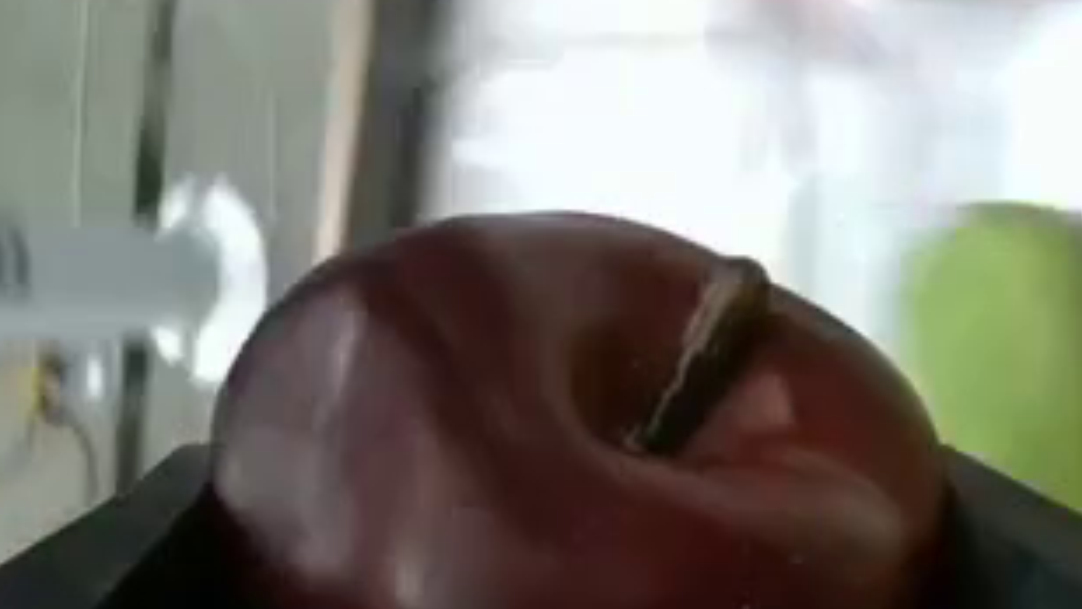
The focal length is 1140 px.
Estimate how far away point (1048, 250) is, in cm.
21.6
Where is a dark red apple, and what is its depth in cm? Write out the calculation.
Pixel: (579, 467)
Endpoints: (246, 570), (936, 570)
Size in pixels = 936 - 246 = 690 px
True size ≈ 5.4 cm
Distance = focal length · true size / size in pixels = 1140 · 5.4 / 690 = 8.9 cm
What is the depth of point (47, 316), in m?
1.579
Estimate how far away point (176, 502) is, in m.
0.091
